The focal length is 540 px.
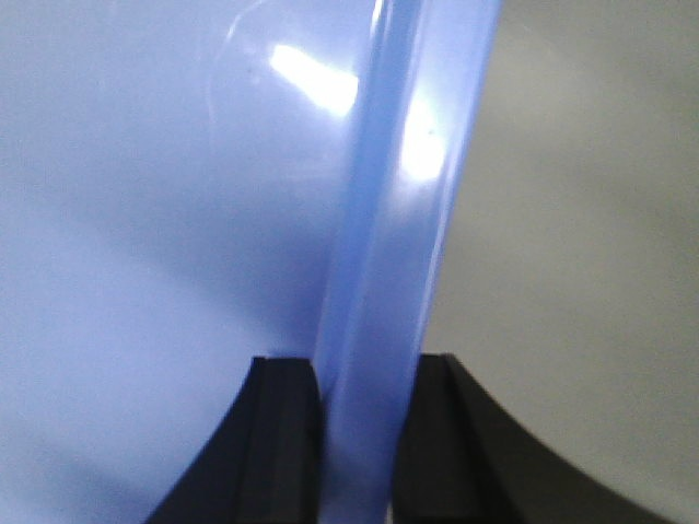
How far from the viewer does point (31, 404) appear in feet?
0.53

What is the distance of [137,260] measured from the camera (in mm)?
153

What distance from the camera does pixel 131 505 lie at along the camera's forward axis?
0.17m

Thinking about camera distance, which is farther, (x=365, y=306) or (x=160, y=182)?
(x=160, y=182)

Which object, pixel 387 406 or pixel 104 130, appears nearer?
pixel 387 406

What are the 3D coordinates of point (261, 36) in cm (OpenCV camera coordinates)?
(-2.3, -5.9, 14.0)

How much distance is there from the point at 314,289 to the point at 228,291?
0.03 meters

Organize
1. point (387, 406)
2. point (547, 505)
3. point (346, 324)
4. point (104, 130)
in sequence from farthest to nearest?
1. point (104, 130)
2. point (346, 324)
3. point (387, 406)
4. point (547, 505)

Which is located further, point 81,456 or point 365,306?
point 81,456

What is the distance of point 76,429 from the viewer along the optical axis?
163mm

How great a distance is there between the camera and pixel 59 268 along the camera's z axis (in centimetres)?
15.4

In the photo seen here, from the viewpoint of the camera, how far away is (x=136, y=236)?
15.1 cm

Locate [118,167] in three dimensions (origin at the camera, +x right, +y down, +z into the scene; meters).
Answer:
(-0.063, -0.026, 0.148)

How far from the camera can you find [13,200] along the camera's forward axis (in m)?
0.15

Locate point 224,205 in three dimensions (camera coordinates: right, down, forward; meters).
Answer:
(-0.035, -0.016, 0.149)

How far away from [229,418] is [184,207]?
76 millimetres

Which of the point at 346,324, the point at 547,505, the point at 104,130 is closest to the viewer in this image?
the point at 547,505

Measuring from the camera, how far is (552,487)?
6.7 centimetres

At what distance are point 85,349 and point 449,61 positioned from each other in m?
0.13

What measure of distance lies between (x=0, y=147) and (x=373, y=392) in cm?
10.9

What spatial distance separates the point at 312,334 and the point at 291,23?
0.09m

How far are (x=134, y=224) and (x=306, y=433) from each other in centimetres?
9.0

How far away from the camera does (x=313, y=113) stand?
14.3cm
